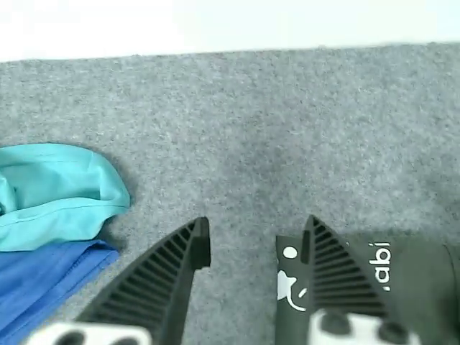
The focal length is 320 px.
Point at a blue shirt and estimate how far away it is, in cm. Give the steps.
Location: (44, 279)
Opposite edges: (18, 251), (62, 302)
Apparent size = sqrt((62 - 18)**2 + (302 - 251)**2) = 67 px
True size ~ 5.4 cm
Distance from the camera = focal length * true size / apparent size = 320 * 5.4 / 67 = 25.8 cm
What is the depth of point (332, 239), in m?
0.111
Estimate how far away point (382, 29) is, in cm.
37.0
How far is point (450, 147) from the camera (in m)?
0.353
